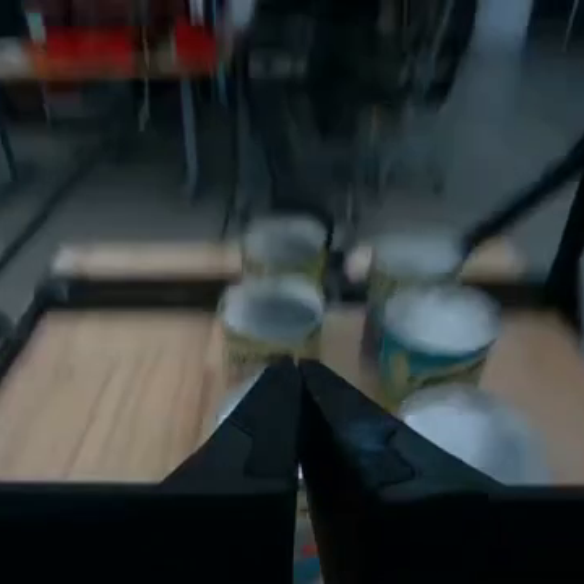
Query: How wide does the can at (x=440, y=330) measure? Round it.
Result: 7 centimeters
